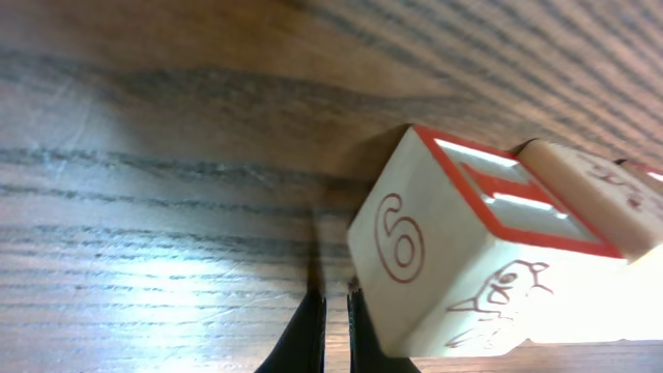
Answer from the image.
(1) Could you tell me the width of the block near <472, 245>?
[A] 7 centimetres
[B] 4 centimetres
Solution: B
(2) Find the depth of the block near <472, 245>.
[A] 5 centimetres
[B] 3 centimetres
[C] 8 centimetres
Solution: A
